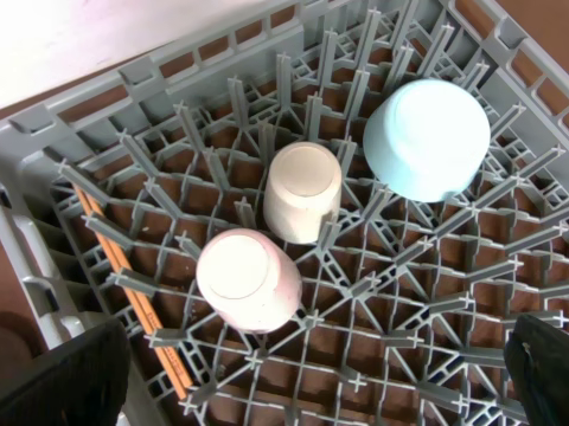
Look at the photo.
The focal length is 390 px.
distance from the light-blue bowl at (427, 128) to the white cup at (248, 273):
20.1 cm
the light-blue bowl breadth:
11.1 cm
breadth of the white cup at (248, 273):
5.7 cm
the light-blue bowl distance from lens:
33.6 cm
